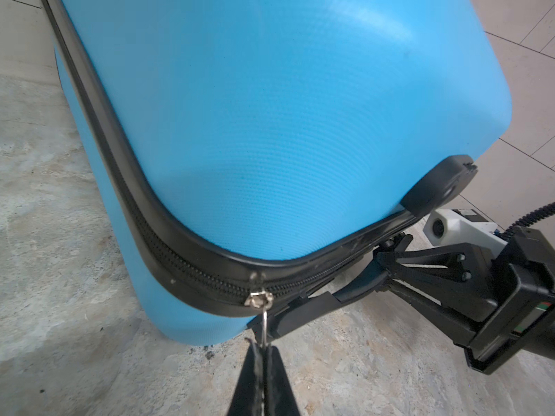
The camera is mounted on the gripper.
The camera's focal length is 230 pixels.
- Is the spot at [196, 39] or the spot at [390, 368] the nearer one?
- the spot at [196, 39]
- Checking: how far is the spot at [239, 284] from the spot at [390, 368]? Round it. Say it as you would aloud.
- twenty-two centimetres
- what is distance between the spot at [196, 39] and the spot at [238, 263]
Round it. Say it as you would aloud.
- six centimetres
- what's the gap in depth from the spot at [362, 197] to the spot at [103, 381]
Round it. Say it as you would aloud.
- four centimetres
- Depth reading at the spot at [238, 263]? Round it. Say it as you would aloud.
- eight centimetres
